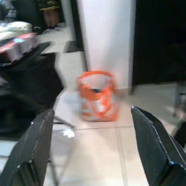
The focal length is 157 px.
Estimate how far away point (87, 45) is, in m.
1.079
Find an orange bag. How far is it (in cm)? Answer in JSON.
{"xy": [97, 95], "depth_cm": 105.5}
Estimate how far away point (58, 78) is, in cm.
98.2
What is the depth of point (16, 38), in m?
0.880
